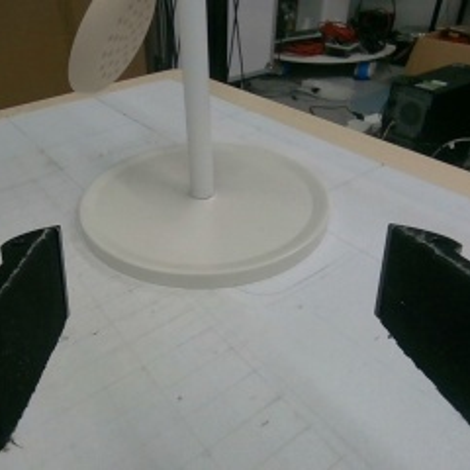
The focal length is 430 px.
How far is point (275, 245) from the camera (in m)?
0.301
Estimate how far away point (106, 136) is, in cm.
50.5
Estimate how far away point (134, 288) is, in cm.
28.9
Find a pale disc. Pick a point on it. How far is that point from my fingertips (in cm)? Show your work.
Where the fingertips would meet: at (211, 259), depth ≈ 11.2 cm
Pale disc: at (177, 239), depth ≈ 31.3 cm
Forward = object depth − fingertip depth = 31.3 − 11.2 = 20.1 cm
Right of the fingertips ≈ -0.9 cm
Down from the fingertips ≈ -0.2 cm
Total distance = √(forward² + right² + down²) = √(20.1² + (-0.9)² + (-0.2)²) = 20.1 cm
